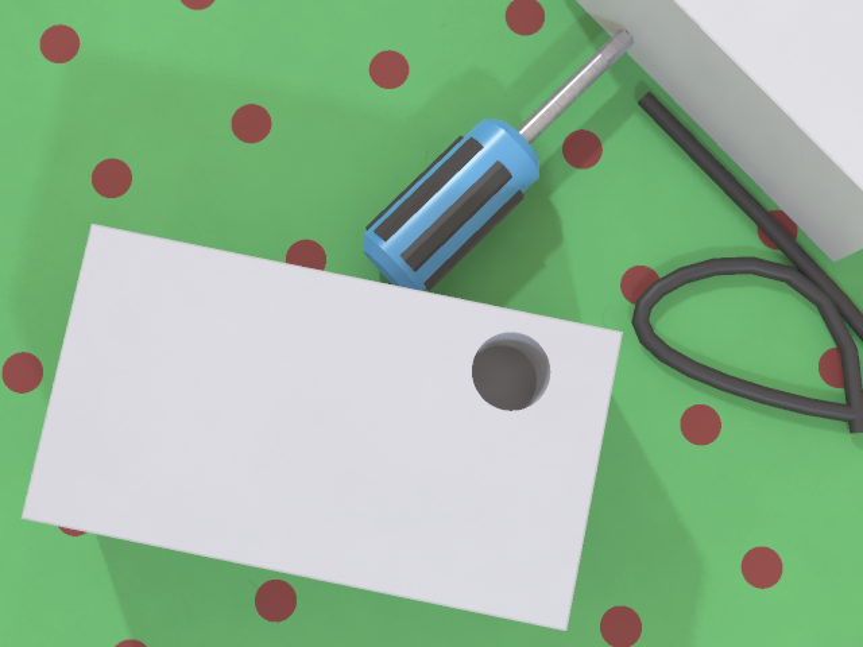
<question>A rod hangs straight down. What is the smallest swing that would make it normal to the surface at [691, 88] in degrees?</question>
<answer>90°</answer>
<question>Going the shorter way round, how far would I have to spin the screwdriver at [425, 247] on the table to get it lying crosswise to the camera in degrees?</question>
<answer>45°</answer>
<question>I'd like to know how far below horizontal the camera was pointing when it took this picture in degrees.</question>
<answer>84°</answer>
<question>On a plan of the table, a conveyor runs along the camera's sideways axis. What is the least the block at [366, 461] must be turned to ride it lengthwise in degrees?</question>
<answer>12°</answer>
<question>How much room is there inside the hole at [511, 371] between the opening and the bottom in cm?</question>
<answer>3 cm</answer>
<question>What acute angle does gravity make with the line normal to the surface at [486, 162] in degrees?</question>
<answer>6°</answer>
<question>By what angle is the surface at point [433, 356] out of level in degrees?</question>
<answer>0°</answer>
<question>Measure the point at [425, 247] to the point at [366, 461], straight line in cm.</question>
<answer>7 cm</answer>
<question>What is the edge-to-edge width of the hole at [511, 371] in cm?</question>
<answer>2 cm</answer>
